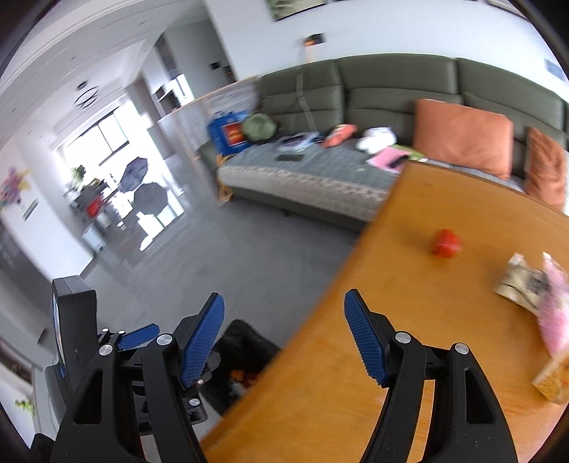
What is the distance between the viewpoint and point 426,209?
339 mm

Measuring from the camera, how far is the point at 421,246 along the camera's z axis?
29.2 centimetres

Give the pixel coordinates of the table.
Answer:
(355, 356)

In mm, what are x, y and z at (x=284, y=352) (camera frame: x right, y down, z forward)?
(-1, 143, 250)

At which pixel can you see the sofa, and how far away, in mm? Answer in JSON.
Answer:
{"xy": [373, 93], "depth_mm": 1042}

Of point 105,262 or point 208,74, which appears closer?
point 105,262

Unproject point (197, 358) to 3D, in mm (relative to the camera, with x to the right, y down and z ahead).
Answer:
(-36, 48, 74)

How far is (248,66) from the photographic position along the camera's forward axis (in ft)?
5.366

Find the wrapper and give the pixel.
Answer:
(522, 285)

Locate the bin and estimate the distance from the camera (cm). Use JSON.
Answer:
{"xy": [245, 349], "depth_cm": 81.9}

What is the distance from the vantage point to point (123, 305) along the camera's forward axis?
4.749 feet

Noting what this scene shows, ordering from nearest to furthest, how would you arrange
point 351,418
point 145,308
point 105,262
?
point 351,418, point 145,308, point 105,262

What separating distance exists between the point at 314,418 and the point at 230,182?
1.557 m

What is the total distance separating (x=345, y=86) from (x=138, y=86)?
16.225ft

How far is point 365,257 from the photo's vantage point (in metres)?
0.314

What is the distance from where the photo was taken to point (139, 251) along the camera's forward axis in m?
1.968

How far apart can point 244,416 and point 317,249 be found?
112.0cm

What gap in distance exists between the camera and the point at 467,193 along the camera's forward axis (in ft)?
1.080

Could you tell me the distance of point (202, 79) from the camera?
2541mm

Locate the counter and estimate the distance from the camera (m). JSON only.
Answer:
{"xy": [418, 291], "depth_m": 0.249}

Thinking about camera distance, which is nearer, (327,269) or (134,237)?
(327,269)

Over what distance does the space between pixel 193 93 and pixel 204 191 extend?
78.27 inches
